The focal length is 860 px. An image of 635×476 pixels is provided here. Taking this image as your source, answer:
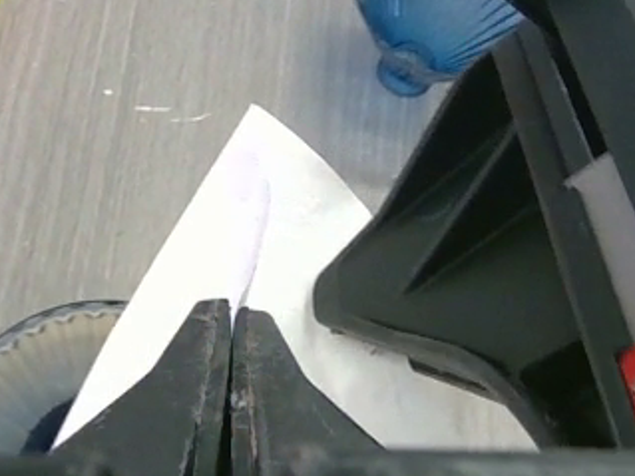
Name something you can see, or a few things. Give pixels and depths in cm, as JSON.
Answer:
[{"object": "white coffee filter", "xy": [285, 236], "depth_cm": 17.5}]

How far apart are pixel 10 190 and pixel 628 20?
356mm

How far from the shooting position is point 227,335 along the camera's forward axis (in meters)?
0.128

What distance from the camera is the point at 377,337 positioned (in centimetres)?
18.0

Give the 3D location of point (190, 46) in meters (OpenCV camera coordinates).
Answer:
(-0.071, -0.105, 0.466)

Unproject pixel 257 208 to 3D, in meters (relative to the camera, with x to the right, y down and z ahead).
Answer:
(-0.012, -0.006, 0.172)

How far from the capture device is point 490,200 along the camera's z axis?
157 mm

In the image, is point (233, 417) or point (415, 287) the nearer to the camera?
point (233, 417)

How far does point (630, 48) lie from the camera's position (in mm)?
117

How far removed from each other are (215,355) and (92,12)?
1.273 ft

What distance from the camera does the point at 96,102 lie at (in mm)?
443

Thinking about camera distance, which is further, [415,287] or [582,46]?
[415,287]

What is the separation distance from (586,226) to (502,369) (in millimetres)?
35

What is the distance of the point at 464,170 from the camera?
17.7 cm

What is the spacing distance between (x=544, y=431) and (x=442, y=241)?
0.165 feet

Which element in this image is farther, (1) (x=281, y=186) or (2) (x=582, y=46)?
(1) (x=281, y=186)

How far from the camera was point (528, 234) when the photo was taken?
0.154 meters

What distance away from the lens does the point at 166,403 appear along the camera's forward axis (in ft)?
0.321
